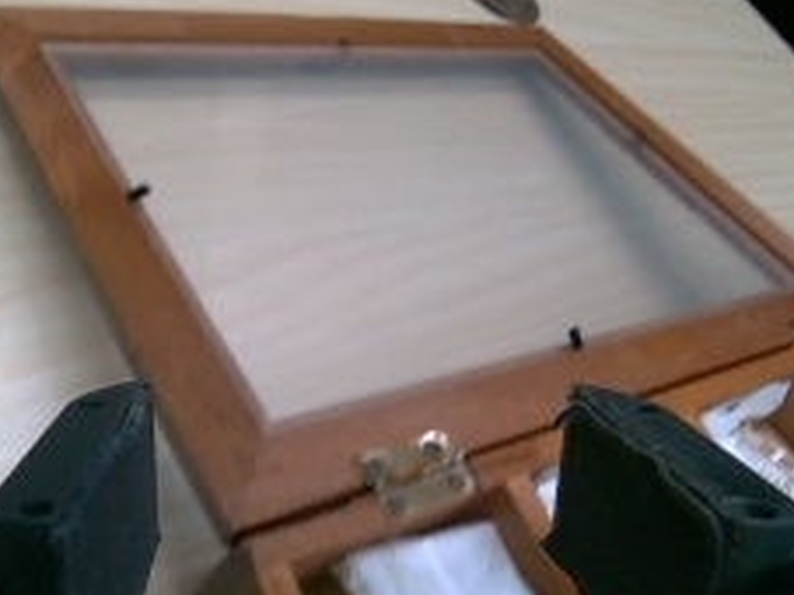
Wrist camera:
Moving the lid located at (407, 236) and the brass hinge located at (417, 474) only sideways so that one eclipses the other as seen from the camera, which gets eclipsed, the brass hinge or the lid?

the lid

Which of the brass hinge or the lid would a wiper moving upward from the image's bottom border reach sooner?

the brass hinge

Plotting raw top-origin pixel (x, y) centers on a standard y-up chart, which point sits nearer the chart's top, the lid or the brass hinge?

the brass hinge

